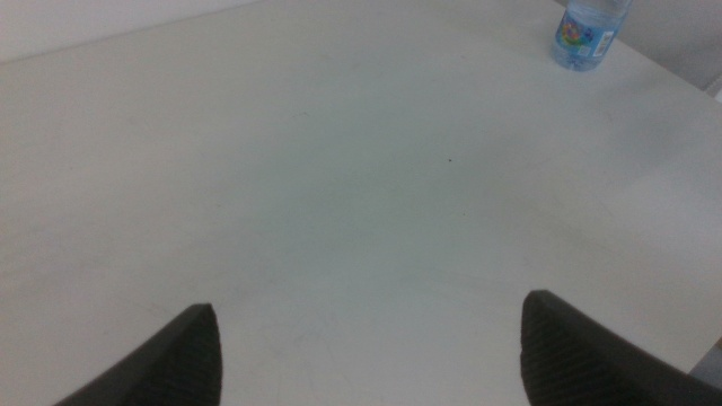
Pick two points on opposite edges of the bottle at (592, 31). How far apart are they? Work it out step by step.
Actual size ≈ 6.0 cm
Edges: (562, 19), (612, 39)
Size in pixels = sqrt((612 - 562)^2 + (39 - 19)^2) = 54 px
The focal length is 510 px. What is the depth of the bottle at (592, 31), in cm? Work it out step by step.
Distance from the camera = focal length * actual size / size in pixels = 510 * 6.0 / 54 = 56.7 cm
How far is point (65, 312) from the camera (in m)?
0.37
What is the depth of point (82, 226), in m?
0.42
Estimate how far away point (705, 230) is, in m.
0.48
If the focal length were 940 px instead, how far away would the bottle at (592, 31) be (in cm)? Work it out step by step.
Distance from the camera = focal length * actual size / size in pixels = 940 * 6.0 / 54 = 104.4 cm
